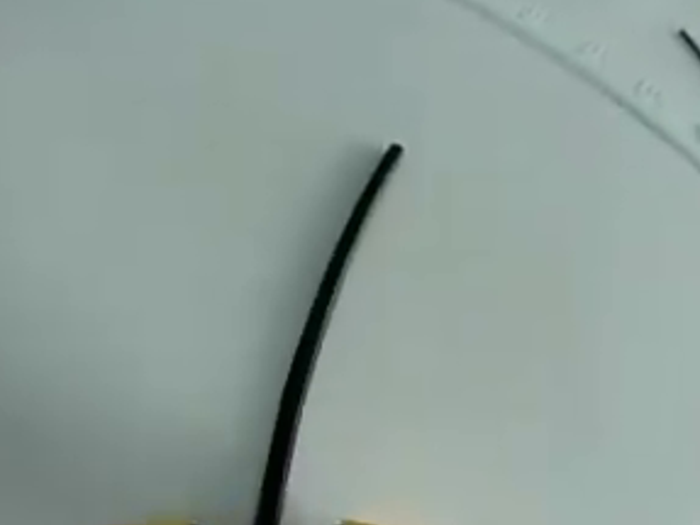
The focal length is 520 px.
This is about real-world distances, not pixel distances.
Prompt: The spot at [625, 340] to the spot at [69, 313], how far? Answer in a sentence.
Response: A straight line from the spot at [625, 340] to the spot at [69, 313] would be 8 inches long.

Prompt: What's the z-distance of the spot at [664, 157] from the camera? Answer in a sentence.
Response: The spot at [664, 157] lies at roughly 10 inches from the camera.

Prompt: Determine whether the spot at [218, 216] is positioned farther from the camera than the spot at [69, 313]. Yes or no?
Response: Yes.

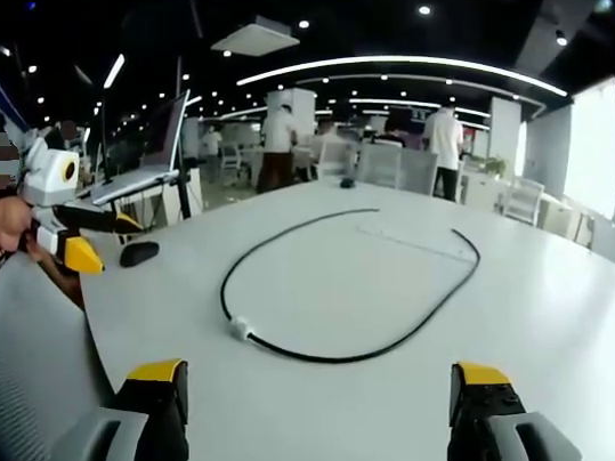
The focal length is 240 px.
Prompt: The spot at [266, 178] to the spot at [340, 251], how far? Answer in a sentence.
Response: A straight line from the spot at [266, 178] to the spot at [340, 251] would be 145 inches long.

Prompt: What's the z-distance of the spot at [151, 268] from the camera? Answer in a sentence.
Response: The spot at [151, 268] lies at roughly 16 inches from the camera.

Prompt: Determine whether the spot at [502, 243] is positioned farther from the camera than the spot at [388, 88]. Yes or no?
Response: No.

